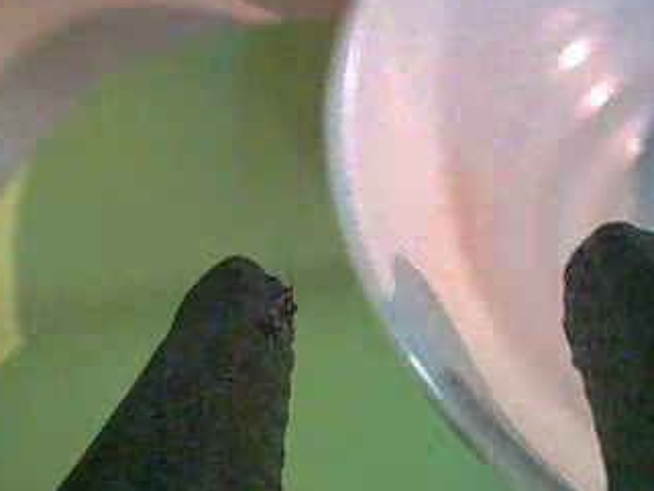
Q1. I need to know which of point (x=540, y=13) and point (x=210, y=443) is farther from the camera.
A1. Point (x=540, y=13).

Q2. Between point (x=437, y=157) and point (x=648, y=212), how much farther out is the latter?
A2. 0.8in.

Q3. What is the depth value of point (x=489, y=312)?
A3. 5.0in.

